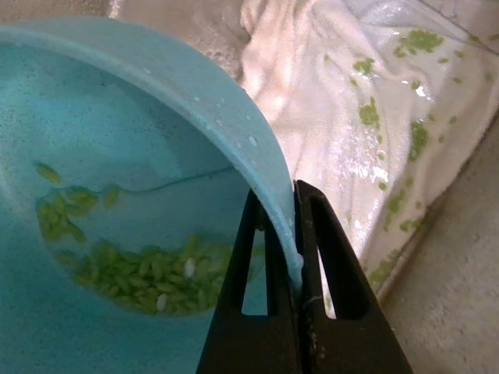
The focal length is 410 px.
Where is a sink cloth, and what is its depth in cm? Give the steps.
Position in the image: (377, 88)
Edge pixels: (245, 48), (451, 182)
Size in the image = sqrt((451 - 245)^2 + (182 - 48)^2) = 246 px
True size ≈ 23.5 cm
Depth = focal length * true size / size in the image = 410 * 23.5 / 246 = 39.2 cm
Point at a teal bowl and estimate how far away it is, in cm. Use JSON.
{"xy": [18, 316], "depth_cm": 15.4}
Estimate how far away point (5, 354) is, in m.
0.145
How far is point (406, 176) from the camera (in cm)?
40.1
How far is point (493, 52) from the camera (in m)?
0.354
